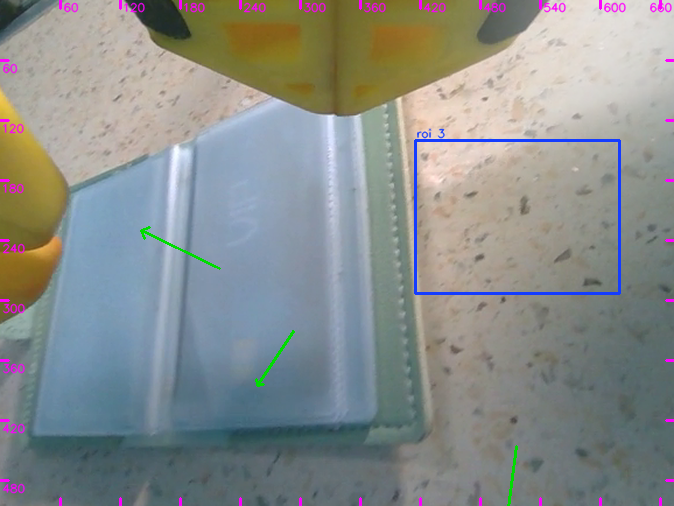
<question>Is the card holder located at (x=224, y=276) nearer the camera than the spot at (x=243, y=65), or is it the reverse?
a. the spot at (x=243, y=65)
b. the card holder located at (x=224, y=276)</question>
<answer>a</answer>
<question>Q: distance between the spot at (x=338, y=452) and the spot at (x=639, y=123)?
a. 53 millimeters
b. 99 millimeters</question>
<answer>b</answer>
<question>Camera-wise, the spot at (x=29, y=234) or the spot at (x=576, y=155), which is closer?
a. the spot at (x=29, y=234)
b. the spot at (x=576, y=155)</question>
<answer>a</answer>
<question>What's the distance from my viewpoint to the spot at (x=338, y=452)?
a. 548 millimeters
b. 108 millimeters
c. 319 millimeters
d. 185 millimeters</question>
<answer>b</answer>
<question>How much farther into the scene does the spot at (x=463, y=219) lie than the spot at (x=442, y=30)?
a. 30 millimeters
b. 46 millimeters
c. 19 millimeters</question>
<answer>b</answer>
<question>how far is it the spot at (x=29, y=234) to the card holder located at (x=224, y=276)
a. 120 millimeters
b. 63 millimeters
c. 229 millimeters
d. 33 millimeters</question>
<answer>b</answer>
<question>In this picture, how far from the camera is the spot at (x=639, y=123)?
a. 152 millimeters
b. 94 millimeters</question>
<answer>b</answer>
